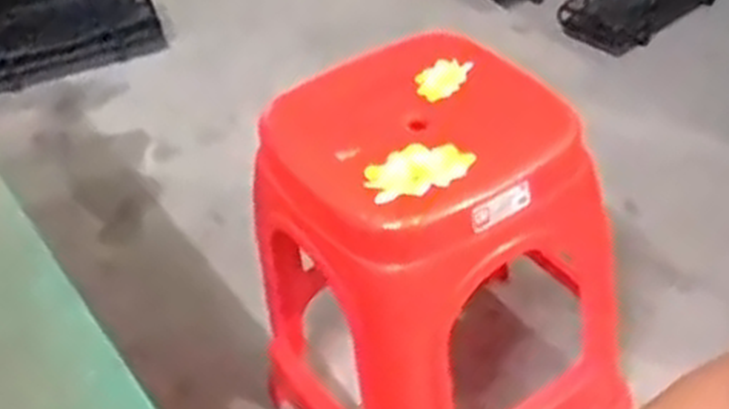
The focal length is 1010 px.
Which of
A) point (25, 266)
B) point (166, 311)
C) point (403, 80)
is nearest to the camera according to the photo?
point (25, 266)

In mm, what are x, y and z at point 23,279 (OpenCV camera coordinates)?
(-256, 57, 784)

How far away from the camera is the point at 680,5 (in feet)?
6.814

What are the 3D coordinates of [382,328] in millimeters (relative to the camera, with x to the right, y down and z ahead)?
(19, 131, 1068)

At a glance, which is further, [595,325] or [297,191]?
[595,325]

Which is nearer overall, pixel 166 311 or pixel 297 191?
pixel 297 191

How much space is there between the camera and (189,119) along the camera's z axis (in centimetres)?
217.2

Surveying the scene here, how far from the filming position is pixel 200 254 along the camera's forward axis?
172.1cm

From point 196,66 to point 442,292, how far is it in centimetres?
131.2

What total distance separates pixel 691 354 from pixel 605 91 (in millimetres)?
771

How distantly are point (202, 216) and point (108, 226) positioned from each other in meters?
0.212

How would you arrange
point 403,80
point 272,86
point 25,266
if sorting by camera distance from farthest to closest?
point 272,86 > point 403,80 > point 25,266

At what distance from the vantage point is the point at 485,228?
39.99 inches

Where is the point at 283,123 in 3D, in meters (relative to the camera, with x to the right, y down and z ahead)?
(-0.085, -0.086, 1.100)

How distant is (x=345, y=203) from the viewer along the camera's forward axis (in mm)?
1023

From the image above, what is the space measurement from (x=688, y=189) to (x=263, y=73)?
0.964 m

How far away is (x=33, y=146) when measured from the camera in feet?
6.590

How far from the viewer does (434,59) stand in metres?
1.172

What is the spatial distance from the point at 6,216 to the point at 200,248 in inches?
35.18

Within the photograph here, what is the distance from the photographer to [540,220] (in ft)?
3.442

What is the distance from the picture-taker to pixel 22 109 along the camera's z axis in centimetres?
209.2

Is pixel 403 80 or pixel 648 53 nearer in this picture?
pixel 403 80

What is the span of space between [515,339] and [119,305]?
67.6 cm
